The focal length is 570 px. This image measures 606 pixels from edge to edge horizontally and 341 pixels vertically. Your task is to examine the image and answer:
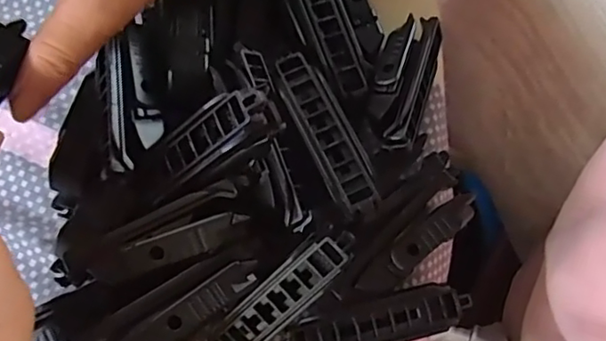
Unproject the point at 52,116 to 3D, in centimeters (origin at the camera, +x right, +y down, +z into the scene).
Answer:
(-11.9, -2.6, 27.5)

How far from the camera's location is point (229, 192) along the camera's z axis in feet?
0.725

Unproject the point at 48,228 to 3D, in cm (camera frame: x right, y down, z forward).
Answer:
(-11.7, 2.7, 26.5)

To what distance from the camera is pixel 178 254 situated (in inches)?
8.61

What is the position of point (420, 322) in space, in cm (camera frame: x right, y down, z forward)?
(5.0, 6.5, 23.7)

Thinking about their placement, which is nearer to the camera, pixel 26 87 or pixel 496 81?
pixel 26 87

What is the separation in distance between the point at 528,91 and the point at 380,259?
0.688ft

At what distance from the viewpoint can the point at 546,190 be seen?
0.429 m

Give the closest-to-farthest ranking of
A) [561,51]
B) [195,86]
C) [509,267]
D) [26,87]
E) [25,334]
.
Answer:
[25,334]
[26,87]
[195,86]
[561,51]
[509,267]

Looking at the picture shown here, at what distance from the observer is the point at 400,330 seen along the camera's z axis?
0.779ft

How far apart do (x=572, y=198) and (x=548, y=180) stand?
3.25 inches

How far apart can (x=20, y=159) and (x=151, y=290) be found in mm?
106

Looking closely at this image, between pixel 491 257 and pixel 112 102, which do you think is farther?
pixel 491 257

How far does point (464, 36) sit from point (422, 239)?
193 mm

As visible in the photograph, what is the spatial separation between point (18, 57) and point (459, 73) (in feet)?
0.933

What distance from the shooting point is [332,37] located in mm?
250

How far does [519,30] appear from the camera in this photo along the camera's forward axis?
36.9 centimetres

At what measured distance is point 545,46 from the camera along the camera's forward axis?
371 mm

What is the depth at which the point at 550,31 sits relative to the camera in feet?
1.206

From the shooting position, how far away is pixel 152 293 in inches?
8.55

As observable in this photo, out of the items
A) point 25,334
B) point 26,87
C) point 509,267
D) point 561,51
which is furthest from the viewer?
point 509,267

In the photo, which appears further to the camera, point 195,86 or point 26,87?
point 195,86

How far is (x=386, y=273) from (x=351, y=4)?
0.127 metres
